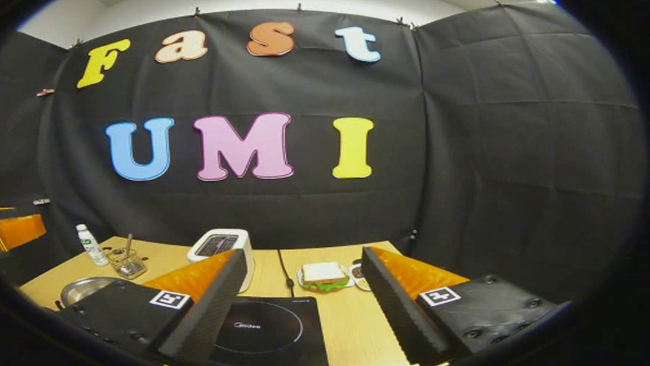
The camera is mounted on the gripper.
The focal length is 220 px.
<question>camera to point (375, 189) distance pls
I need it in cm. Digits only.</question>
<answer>93</answer>
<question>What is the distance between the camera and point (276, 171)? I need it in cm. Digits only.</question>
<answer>83</answer>
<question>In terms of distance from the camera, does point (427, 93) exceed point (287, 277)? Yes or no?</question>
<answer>Yes.</answer>
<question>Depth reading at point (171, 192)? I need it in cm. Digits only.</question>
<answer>74</answer>
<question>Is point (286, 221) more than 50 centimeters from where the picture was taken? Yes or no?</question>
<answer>Yes.</answer>
